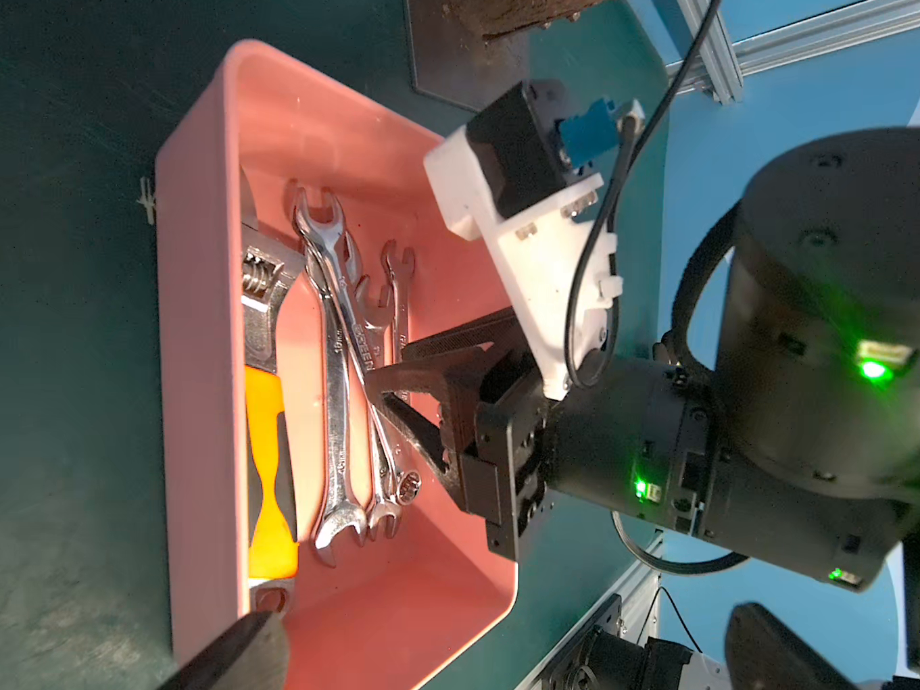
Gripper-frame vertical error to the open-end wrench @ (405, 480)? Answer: Down 11.8 centimeters.
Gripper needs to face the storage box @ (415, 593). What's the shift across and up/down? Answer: Left 5.5 centimeters / down 15.3 centimeters.
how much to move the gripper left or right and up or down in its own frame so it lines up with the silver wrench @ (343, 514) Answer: Left 9.4 centimeters / down 11.0 centimeters.
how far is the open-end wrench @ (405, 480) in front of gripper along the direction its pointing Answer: 15.5 centimeters.
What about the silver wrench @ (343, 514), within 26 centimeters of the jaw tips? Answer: Yes.
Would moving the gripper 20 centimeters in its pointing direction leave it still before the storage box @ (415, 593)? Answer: No.
